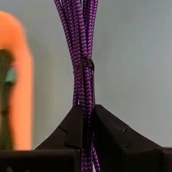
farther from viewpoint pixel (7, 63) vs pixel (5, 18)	pixel (7, 63)
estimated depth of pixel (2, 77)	226 mm
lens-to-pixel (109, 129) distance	74 mm
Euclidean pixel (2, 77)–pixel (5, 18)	86 mm
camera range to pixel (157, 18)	258 mm
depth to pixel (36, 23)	254 mm
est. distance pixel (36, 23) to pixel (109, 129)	227 mm
